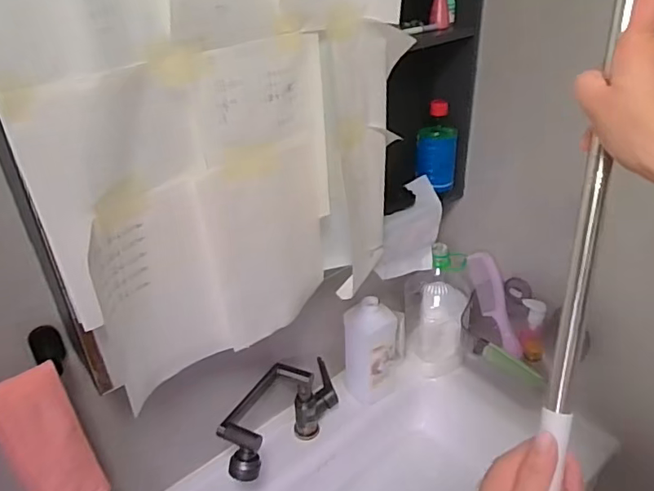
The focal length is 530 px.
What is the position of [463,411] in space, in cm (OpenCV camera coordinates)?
(29.0, 35.3, 112.1)

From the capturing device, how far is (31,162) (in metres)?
0.48

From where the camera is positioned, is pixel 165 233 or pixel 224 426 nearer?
pixel 165 233

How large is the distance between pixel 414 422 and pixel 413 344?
160 millimetres

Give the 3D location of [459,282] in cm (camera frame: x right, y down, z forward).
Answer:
(27.0, 7.5, 107.2)

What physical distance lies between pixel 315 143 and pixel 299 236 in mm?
128

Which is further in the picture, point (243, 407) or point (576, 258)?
point (243, 407)

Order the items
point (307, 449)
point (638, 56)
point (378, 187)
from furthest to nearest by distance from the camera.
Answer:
point (307, 449) → point (378, 187) → point (638, 56)

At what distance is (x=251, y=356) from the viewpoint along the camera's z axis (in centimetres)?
101.1

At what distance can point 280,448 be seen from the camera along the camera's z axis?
38.49 inches

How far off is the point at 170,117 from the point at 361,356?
0.63m

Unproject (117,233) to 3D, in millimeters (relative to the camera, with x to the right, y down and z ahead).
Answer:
(-222, -12, 557)

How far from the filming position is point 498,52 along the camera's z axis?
89.2 centimetres

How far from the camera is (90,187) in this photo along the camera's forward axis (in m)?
0.52

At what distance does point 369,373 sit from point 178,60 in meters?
0.70

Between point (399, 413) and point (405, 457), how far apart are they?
88mm

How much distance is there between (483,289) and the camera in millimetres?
1017

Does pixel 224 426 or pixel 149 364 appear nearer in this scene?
pixel 149 364

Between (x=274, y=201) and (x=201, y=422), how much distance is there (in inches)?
19.38

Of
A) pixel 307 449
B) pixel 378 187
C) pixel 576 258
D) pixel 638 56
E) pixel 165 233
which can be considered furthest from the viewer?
pixel 307 449

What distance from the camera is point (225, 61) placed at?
562mm

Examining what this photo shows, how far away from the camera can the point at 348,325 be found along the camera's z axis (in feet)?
3.36

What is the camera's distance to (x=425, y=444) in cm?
109.0
